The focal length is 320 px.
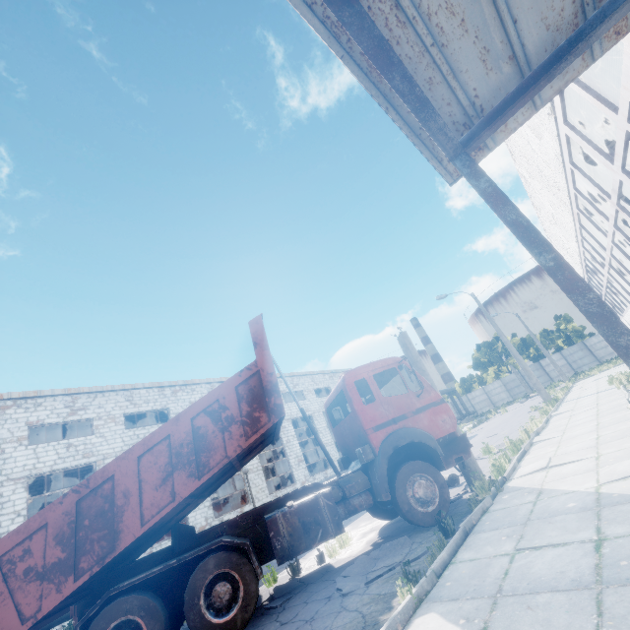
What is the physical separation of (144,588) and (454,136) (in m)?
8.14

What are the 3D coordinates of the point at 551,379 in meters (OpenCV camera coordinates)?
(33.35, 9.08, 44.38)

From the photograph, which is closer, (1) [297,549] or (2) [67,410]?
(1) [297,549]

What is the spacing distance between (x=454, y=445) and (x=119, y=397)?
2067cm

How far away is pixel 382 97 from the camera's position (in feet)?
4.55

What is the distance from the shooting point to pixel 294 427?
1559 inches

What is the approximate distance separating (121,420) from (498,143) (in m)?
23.5

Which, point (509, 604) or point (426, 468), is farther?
point (426, 468)

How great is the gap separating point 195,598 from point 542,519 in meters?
5.88

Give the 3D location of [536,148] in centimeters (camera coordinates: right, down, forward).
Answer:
(492, -370, 699)

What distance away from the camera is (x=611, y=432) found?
801 cm

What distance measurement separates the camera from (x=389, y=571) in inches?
206

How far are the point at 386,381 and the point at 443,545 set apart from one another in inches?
193

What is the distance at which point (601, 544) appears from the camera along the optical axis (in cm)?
359

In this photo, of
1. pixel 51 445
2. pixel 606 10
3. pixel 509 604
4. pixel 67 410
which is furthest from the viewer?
pixel 67 410

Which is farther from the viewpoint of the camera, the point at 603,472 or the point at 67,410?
the point at 67,410

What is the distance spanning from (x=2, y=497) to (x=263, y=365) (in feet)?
55.0

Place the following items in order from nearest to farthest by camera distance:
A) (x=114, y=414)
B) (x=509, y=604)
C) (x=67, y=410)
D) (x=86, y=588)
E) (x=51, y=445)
(x=509, y=604) → (x=86, y=588) → (x=51, y=445) → (x=67, y=410) → (x=114, y=414)

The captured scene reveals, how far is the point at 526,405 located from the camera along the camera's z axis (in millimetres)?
30922

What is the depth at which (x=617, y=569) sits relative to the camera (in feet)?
10.1

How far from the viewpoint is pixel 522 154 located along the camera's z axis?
8.52 metres

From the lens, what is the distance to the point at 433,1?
1.16 metres

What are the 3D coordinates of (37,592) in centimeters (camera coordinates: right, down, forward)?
(-449, 449, 511)
